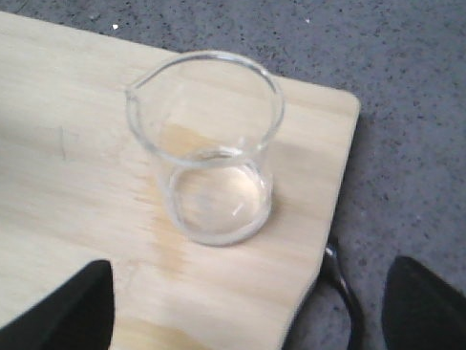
Q: fingertips—the wooden board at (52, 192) distance in inches?
A: about 4.6 in
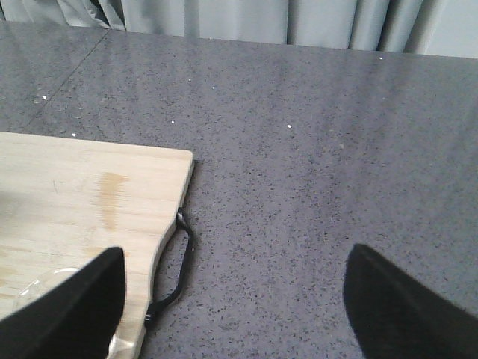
Q: fingertips—the wooden board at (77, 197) distance in inches?
A: about 11.2 in
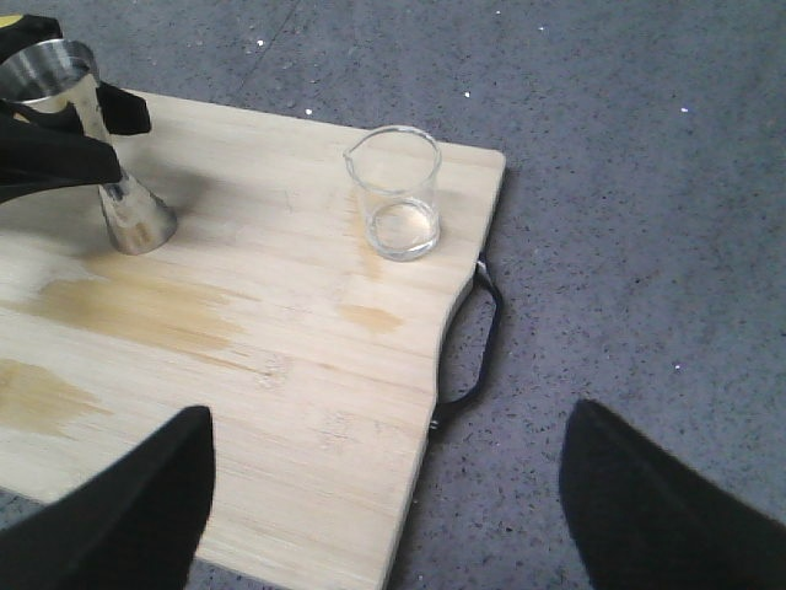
Q: fingertips—the wooden board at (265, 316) distance in inches?
A: about 8.7 in
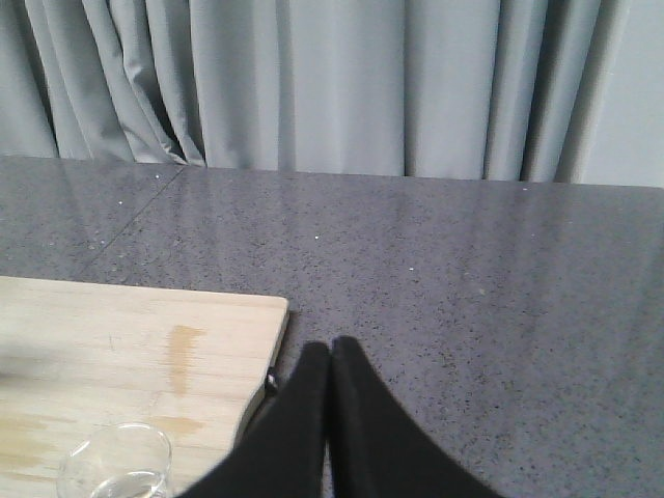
Q: fingertips—the wooden board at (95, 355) distance in inches?
A: about 12.6 in
